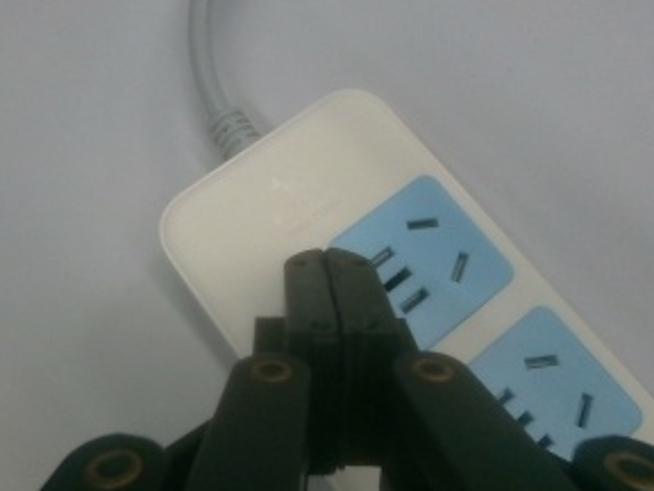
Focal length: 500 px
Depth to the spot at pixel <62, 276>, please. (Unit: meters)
0.140 meters.
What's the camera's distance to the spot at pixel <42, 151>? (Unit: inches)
Estimated at 5.9 inches.
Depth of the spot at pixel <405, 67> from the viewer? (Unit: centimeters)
Somewhere near 17.4 centimeters.
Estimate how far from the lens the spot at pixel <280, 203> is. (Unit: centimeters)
12.4 centimeters, roughly.
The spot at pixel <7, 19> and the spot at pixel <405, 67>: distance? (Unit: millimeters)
About 138 millimeters, straight-line.
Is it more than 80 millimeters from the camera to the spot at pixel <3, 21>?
yes
